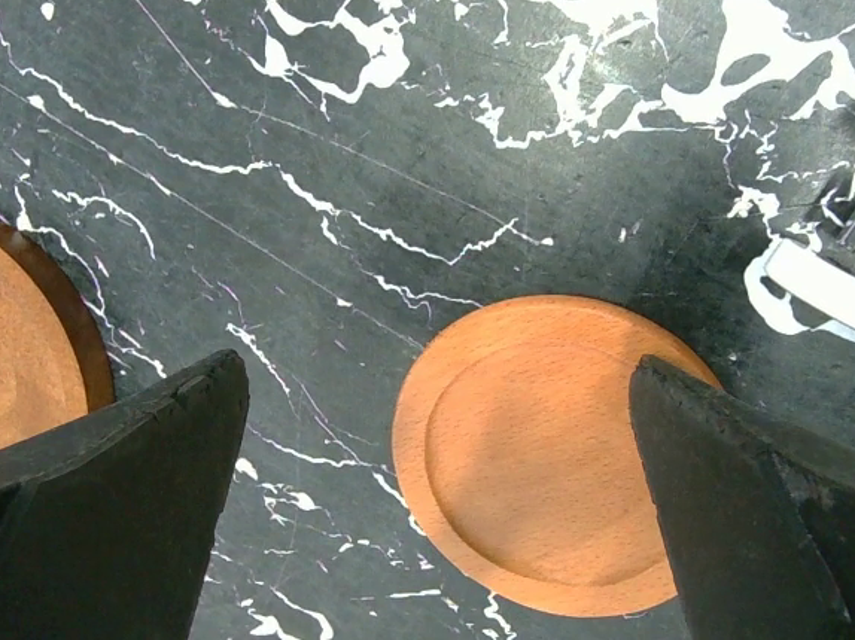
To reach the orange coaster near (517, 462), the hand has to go right.
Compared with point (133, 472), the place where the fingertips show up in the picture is higher.
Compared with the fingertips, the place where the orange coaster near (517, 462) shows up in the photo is lower.
